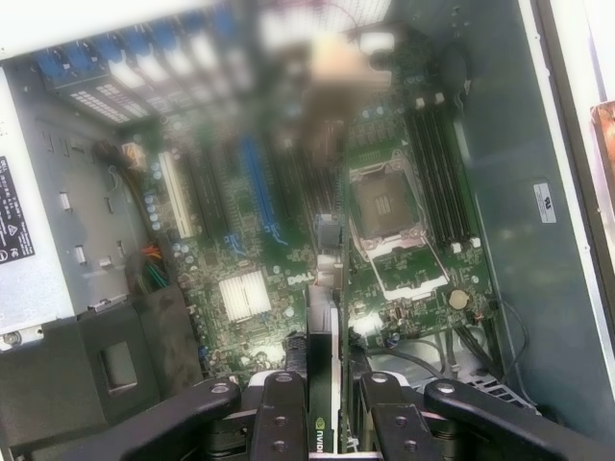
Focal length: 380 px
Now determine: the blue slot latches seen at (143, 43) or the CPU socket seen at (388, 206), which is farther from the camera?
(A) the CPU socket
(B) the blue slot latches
A
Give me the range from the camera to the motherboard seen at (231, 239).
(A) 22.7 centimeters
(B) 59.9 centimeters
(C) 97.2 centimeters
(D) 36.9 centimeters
D
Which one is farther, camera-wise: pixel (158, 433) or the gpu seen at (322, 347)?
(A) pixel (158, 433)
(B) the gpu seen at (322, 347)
B
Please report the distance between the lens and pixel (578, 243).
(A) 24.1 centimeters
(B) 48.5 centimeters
A
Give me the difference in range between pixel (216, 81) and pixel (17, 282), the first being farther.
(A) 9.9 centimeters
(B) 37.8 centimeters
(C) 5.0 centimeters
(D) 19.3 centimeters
A
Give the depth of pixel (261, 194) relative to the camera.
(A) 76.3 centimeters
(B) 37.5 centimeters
B
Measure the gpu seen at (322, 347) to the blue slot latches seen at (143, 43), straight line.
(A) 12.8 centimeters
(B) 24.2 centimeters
B
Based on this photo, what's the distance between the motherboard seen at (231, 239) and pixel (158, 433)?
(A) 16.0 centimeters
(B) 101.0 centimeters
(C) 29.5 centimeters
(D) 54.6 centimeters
C
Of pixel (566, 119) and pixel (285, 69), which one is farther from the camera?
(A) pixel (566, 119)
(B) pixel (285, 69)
B
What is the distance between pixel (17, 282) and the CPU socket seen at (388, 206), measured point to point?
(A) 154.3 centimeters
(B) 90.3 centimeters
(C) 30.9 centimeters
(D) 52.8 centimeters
C
